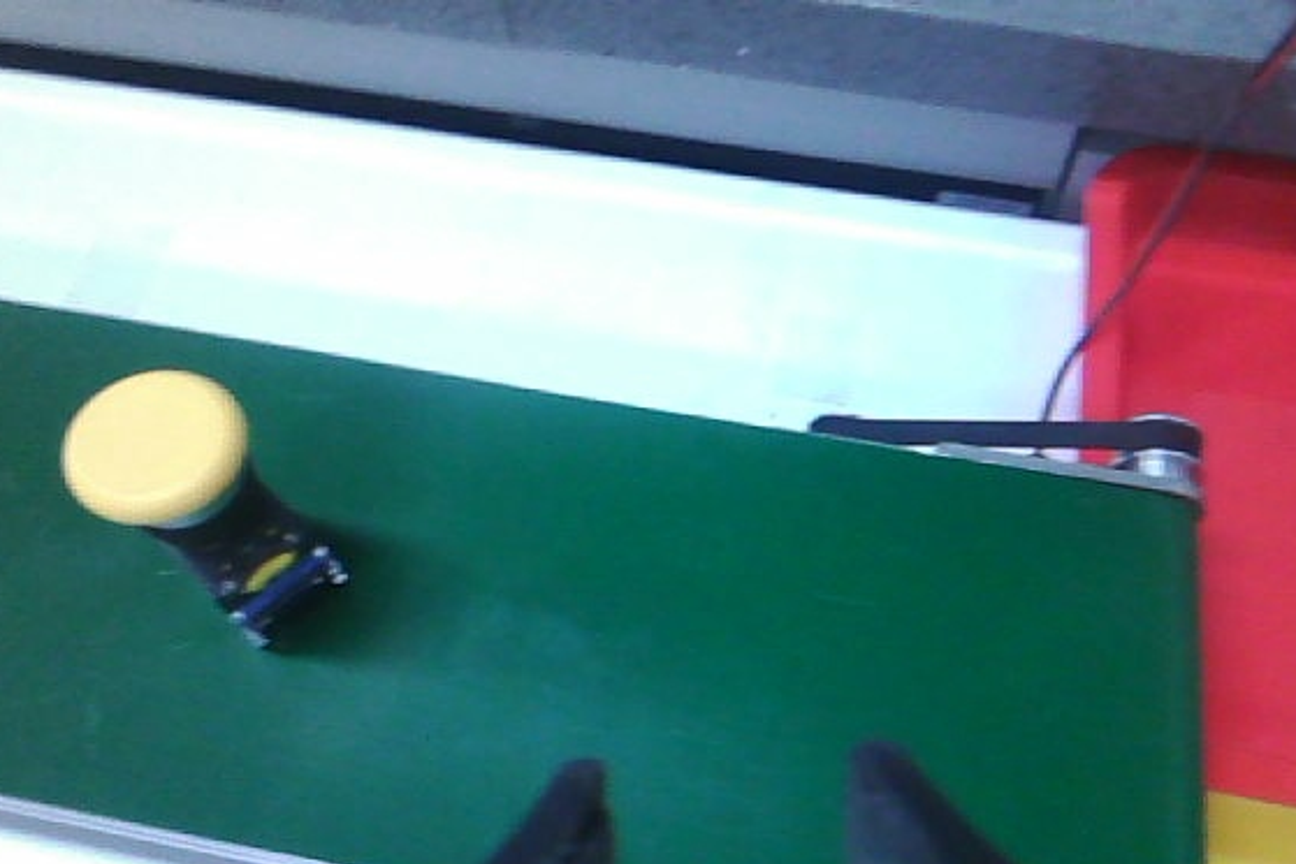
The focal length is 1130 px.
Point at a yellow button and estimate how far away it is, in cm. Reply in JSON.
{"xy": [156, 445], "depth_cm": 24.8}
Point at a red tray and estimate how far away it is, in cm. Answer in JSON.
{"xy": [1294, 323], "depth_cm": 44.8}
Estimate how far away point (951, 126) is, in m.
0.452
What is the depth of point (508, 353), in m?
0.437
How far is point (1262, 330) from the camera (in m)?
0.446
